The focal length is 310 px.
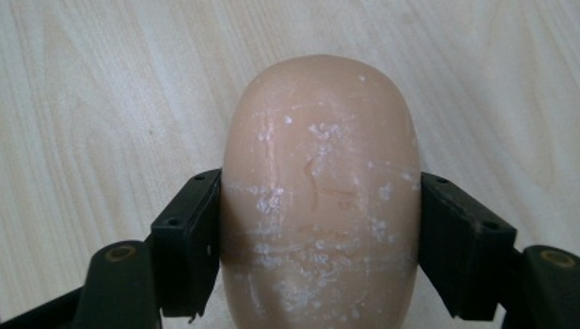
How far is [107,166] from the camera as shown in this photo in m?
0.131

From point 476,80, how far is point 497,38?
0.020m

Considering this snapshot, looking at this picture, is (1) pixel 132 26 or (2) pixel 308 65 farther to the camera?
(1) pixel 132 26

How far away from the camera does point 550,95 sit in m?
0.131

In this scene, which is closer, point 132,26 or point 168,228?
point 168,228

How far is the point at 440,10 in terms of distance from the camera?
0.134 meters

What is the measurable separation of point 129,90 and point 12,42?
0.057 m

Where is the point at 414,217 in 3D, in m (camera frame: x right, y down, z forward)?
(0.032, 0.013, 0.080)

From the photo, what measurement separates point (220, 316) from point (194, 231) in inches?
3.06

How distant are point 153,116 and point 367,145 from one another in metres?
0.097

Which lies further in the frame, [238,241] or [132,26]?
[132,26]

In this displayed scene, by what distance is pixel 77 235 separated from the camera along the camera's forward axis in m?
0.129

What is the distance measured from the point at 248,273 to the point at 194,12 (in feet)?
0.378

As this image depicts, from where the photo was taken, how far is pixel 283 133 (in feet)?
0.241

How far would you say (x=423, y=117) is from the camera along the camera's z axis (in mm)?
131

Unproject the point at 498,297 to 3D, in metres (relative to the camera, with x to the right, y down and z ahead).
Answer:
(0.045, 0.029, 0.068)

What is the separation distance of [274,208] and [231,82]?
0.079 meters

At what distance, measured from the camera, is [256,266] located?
0.242 ft

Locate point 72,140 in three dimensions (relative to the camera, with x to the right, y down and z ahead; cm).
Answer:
(-9.3, -1.0, 13.2)

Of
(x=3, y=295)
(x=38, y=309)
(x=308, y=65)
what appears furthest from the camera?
(x=3, y=295)

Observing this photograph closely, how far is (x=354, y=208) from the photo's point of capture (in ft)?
0.234

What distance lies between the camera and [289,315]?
7.1 cm

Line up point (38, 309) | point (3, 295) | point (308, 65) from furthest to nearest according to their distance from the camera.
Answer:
point (3, 295) → point (308, 65) → point (38, 309)
